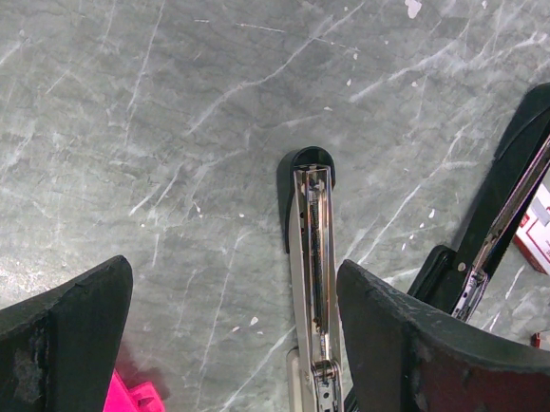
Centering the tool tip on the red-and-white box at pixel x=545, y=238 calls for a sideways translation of 22.7 centimeters to the right.
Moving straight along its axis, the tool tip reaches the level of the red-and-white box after 10.0 centimeters.
